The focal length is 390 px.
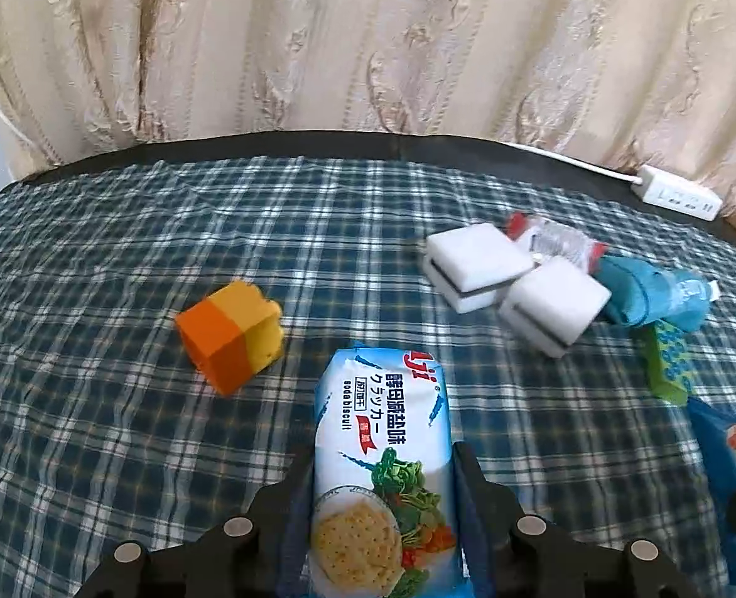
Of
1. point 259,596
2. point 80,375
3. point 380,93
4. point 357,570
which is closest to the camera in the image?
point 259,596

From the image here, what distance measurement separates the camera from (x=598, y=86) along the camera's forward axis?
0.341 metres

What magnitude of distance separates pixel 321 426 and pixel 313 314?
0.349ft

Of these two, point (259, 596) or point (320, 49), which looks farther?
point (320, 49)

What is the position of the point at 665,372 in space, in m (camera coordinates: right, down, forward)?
(0.177, 0.037, 0.178)

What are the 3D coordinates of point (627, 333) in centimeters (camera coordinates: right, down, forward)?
(17.4, 1.8, 21.8)

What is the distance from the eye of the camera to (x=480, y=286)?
0.673 ft

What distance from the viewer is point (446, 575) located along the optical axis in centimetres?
8.1

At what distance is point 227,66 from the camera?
33.5 cm

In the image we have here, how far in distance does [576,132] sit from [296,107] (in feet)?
1.069

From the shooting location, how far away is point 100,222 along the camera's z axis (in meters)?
0.279

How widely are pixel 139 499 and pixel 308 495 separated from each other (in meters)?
0.095

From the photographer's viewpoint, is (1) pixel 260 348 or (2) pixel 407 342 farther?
(2) pixel 407 342

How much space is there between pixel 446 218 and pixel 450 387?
0.500 ft

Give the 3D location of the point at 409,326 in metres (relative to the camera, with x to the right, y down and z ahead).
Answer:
(0.022, 0.015, 0.207)

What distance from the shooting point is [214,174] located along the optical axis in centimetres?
33.5

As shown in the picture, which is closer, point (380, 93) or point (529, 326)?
point (529, 326)

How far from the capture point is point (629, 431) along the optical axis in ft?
0.537

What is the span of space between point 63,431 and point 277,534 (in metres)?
0.157

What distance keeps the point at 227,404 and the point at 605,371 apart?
8.12 inches

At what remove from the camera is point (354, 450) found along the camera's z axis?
10.3cm

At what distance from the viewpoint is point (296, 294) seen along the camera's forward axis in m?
0.221

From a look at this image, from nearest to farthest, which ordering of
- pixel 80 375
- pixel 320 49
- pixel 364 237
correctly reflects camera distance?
pixel 80 375
pixel 364 237
pixel 320 49
